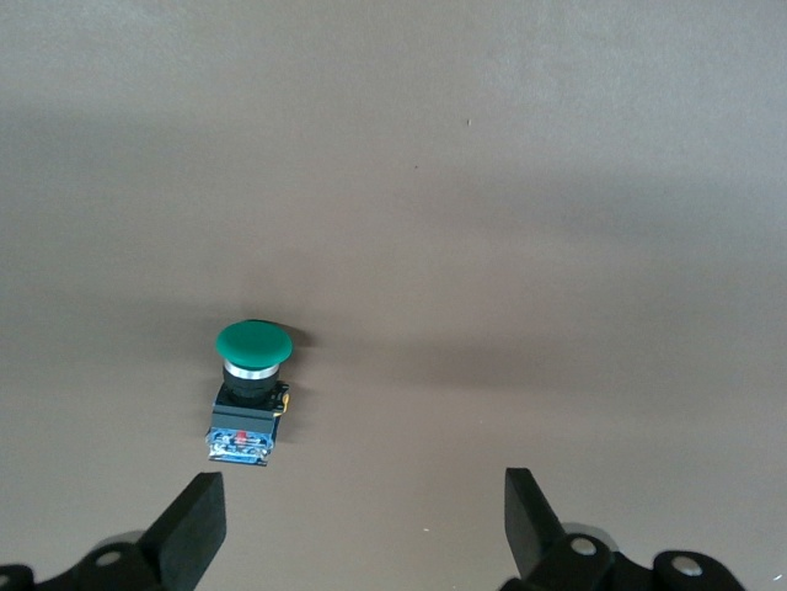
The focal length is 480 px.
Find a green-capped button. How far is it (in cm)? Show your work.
Location: (250, 344)
Edge pixels: (217, 344), (292, 344)
Span in pixels = 292 - 217 = 75 px
Actual span: about 3.8 cm
Depth = focal length * actual span / span in pixels = 480 * 3.8 / 75 = 24.3 cm
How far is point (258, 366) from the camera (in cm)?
24.2
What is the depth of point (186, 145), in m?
0.228
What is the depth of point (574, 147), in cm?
24.3
